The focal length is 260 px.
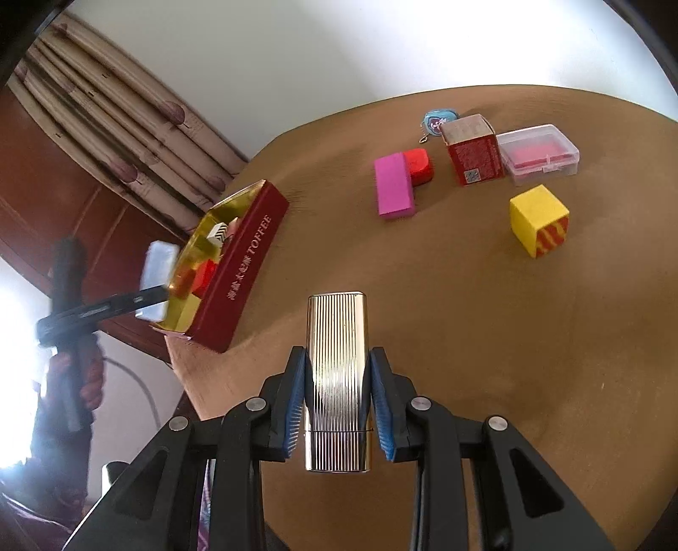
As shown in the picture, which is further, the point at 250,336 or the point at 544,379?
the point at 250,336

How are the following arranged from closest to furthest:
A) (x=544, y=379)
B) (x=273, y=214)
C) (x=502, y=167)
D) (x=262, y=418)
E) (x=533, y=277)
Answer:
(x=262, y=418) < (x=544, y=379) < (x=533, y=277) < (x=502, y=167) < (x=273, y=214)

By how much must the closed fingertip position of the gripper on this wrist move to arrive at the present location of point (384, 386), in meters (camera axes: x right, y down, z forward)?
(0.014, -0.002, -0.043)

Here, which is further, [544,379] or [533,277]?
[533,277]

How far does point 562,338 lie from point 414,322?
9.2 cm

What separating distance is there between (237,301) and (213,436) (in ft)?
0.686

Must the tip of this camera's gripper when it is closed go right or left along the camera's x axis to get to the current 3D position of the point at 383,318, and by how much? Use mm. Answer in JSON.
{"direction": "right", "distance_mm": 27}

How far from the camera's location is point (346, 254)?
0.220 meters

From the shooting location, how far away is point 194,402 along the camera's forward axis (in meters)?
0.232

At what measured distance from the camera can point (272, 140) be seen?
714mm

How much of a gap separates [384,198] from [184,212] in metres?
0.908

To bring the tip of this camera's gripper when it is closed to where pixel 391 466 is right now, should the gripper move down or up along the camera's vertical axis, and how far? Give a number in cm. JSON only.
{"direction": "down", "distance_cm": 6.1}

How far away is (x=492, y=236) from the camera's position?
0.155 meters

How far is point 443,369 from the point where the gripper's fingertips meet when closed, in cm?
5.7

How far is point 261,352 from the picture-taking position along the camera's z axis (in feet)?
0.709

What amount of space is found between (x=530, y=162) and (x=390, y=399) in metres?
0.190

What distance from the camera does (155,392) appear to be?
3.459 feet

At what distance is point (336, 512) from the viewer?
116 millimetres

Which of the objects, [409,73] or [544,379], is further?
[409,73]

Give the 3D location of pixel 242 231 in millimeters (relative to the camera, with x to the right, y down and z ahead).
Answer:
(-108, -63, 270)

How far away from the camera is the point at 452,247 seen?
0.551ft

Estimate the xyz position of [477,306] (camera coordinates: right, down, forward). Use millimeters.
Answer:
(81, 10, 140)

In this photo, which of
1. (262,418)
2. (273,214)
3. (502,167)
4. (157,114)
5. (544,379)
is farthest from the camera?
(157,114)

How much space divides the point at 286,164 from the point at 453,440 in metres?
0.489

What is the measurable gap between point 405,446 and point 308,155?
0.447 metres

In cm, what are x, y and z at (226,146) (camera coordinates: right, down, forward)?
(-44.1, -54.6, 83.6)

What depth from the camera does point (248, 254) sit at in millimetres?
272
